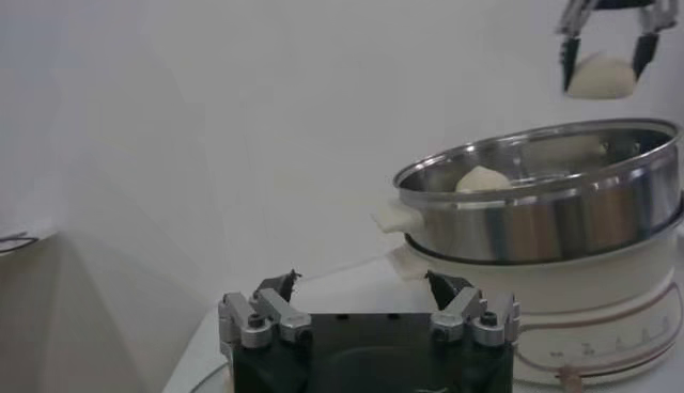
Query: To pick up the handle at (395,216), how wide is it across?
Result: 4.3 cm.
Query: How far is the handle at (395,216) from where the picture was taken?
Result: 36.5 cm.
